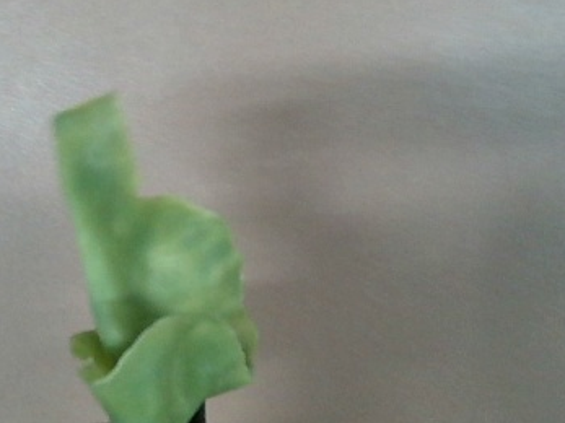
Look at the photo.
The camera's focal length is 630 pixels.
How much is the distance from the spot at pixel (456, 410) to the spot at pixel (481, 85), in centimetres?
12.3
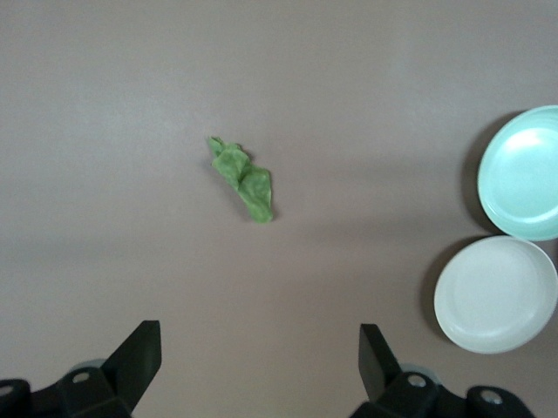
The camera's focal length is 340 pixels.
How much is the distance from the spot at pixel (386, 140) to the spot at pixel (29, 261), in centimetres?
58.4
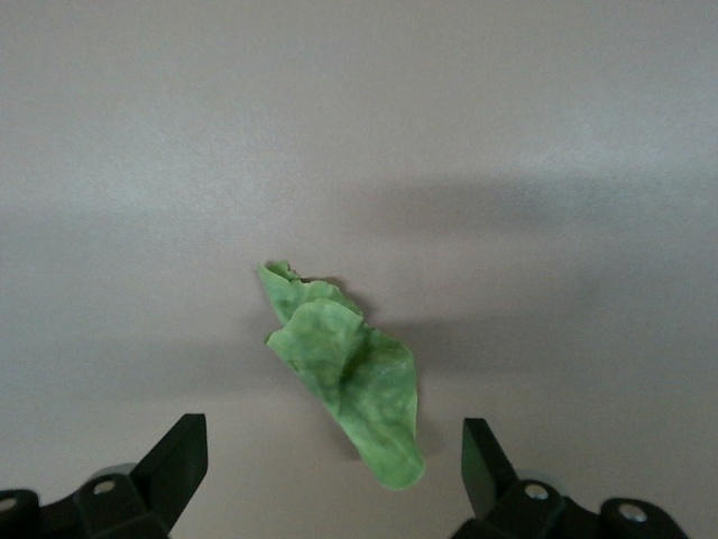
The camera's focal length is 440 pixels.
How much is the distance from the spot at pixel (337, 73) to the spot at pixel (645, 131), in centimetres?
17.7
